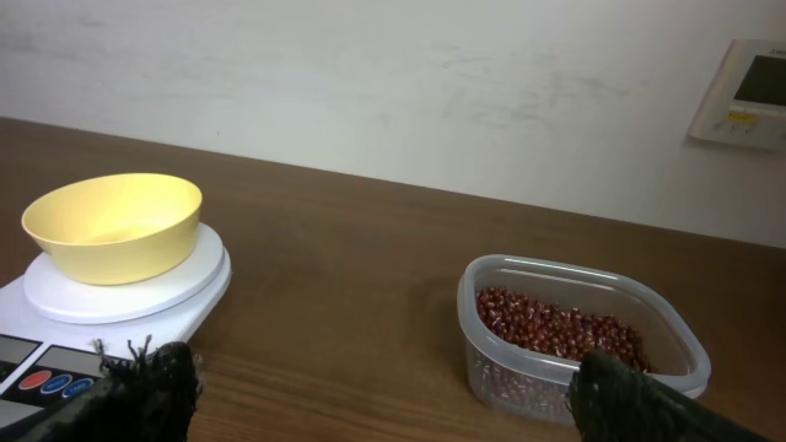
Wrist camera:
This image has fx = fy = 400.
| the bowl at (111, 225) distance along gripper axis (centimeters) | 24.7 |
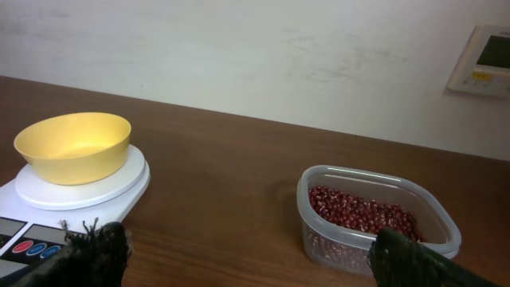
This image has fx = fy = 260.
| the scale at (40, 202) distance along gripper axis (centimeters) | 15.2 |
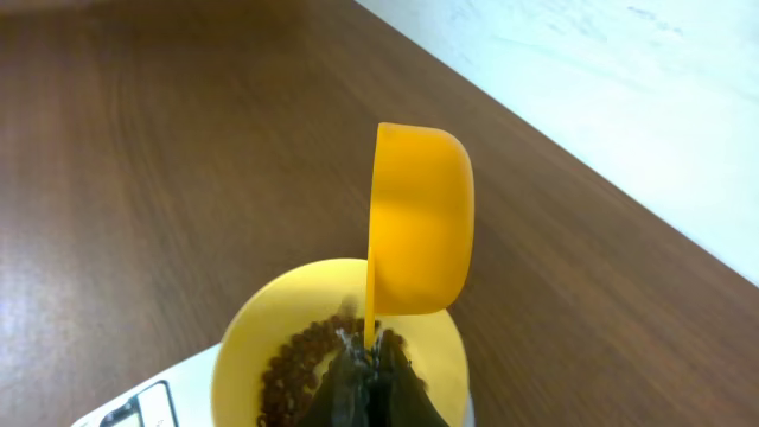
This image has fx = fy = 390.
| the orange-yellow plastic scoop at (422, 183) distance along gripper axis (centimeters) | 2.4 |
